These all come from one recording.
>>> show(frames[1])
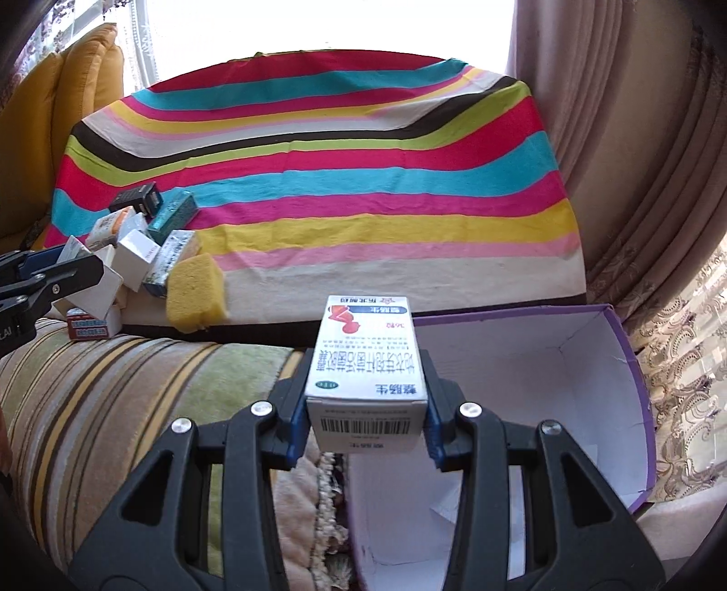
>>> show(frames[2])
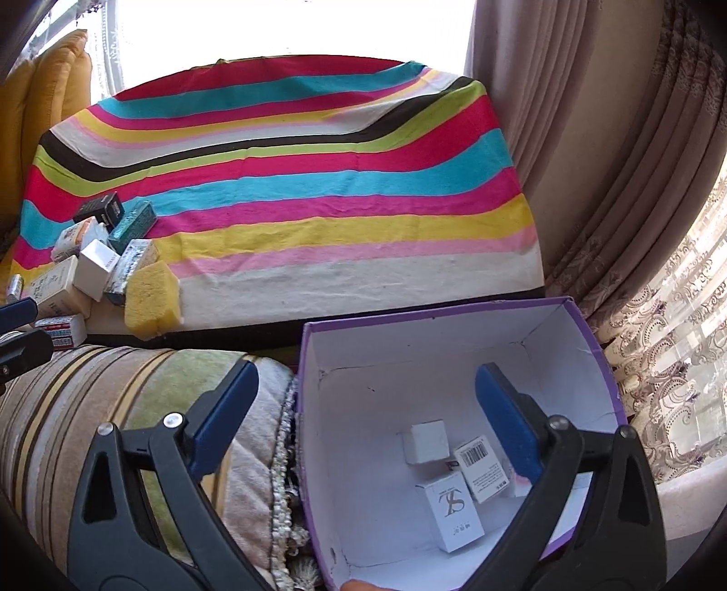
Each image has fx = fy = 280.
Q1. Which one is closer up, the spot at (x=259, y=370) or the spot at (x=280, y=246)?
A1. the spot at (x=259, y=370)

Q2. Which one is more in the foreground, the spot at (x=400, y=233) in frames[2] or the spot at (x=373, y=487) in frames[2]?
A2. the spot at (x=373, y=487) in frames[2]

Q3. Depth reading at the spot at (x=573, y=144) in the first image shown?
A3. 0.421 m

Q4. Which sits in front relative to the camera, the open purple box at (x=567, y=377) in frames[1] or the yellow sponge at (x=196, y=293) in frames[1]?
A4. the yellow sponge

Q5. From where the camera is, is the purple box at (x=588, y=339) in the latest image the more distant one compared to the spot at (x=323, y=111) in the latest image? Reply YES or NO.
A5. NO

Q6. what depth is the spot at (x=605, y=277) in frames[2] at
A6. 0.640 m

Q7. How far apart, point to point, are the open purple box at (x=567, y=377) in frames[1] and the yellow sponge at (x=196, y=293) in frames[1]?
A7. 0.444 m

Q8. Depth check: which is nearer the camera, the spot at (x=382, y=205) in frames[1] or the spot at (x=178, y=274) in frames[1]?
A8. the spot at (x=178, y=274) in frames[1]

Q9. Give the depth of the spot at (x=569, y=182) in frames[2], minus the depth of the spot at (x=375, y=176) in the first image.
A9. 0.262 m

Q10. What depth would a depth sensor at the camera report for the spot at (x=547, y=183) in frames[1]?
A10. 0.303 m

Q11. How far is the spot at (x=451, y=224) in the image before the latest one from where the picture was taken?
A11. 0.303 m

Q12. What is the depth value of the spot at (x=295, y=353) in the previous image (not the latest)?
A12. 0.210 m

